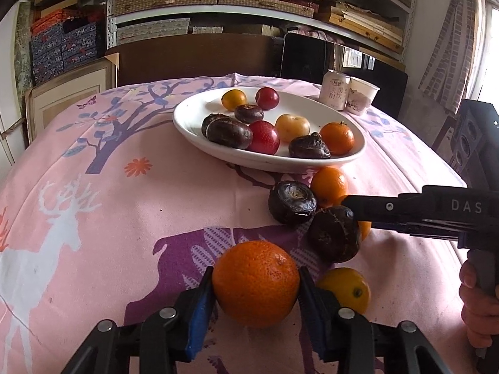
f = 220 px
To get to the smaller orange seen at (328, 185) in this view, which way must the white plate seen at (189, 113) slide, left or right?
right
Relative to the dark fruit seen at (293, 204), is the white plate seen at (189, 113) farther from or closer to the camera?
farther
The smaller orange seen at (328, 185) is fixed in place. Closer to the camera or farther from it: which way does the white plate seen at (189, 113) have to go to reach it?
closer
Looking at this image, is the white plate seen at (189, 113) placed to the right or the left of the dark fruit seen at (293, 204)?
left
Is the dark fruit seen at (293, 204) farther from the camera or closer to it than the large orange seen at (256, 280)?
farther
